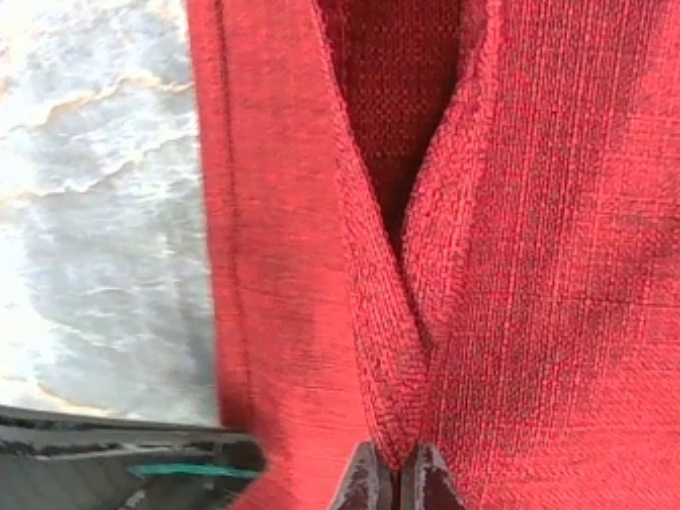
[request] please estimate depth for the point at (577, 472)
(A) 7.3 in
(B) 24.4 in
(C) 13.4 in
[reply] A
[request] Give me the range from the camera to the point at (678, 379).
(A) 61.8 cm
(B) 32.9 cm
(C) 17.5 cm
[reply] C
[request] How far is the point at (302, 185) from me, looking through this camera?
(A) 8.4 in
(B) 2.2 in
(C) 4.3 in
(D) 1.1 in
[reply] A
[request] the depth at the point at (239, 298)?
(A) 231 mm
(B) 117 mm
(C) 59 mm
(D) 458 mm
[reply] A
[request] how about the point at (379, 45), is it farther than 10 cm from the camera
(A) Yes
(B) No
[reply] A
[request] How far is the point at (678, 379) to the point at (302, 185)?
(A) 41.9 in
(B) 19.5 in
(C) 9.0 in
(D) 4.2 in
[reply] D
